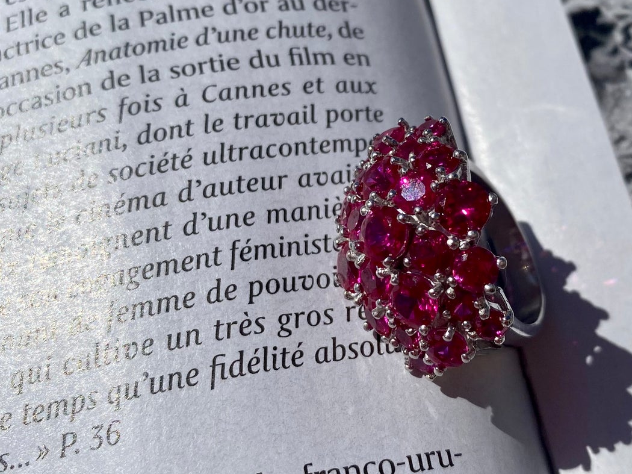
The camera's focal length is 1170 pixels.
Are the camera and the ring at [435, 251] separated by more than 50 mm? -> yep
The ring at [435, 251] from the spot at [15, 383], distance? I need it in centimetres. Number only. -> 4.3
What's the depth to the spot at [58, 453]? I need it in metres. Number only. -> 0.110
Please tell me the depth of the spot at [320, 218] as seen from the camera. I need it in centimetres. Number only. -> 12.1
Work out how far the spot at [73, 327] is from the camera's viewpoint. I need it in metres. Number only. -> 0.115
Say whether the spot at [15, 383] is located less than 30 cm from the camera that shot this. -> yep
